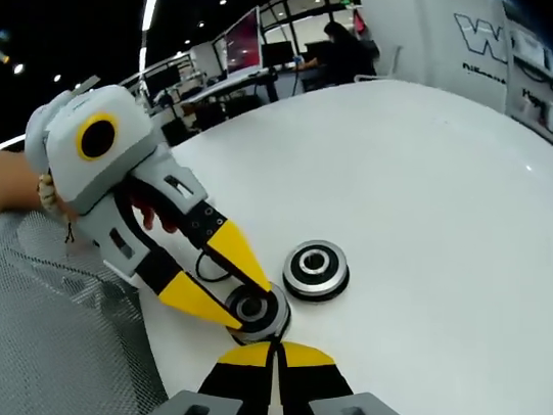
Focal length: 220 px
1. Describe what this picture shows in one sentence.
A grey gripper with black and yellow fingers reaches for one of two round metal and black parts on a white table, with an office-like room behind.
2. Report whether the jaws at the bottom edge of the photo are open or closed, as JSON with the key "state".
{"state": "closed"}
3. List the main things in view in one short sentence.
In view are two round metal and black wheel-like parts, a white table, a grey gripper with yellow-tipped fingers, another pair of yellow and black jaws, and a person at a desk in the background.
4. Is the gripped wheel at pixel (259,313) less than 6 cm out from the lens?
no
